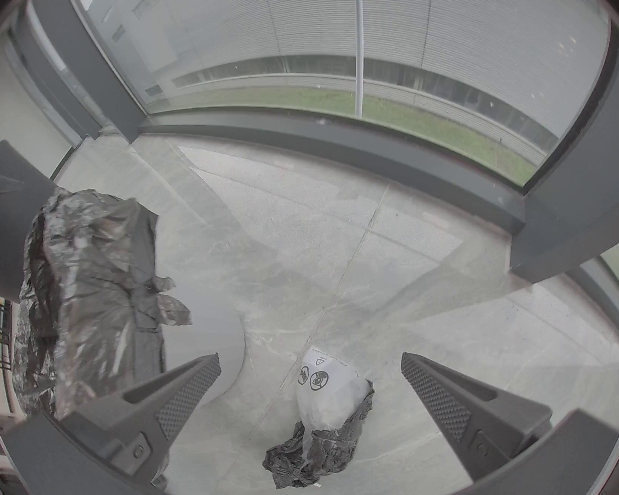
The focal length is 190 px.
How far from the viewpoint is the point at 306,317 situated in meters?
0.268

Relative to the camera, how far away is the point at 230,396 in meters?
0.231

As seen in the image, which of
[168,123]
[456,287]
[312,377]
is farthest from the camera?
[168,123]

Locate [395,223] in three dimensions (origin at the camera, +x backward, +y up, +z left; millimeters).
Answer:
(-309, 42, -144)

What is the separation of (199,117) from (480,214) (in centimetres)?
77.6

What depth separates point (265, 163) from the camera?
0.413 meters

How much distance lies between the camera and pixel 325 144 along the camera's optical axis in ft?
1.180

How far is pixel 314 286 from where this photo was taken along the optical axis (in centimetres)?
28.5

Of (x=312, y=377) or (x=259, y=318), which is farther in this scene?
(x=259, y=318)

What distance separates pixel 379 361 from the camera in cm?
22.9

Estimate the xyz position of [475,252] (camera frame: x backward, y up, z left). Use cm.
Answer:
(-26.7, -0.5, -28.0)

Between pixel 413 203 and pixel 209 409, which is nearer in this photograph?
pixel 209 409

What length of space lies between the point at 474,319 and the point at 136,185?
3.006ft

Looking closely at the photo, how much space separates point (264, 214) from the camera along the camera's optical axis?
353mm

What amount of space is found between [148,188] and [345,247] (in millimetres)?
593

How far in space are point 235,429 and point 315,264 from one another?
0.287 metres

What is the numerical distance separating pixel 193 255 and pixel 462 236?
49.4 centimetres

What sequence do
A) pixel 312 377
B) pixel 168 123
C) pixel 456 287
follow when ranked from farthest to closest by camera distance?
pixel 168 123 → pixel 456 287 → pixel 312 377

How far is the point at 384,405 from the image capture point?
20.2 centimetres

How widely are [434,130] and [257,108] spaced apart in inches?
16.77

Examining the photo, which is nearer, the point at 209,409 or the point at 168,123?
the point at 209,409

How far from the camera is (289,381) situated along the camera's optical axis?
0.233 metres

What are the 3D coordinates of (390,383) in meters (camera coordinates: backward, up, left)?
(-0.214, -0.181, -0.110)
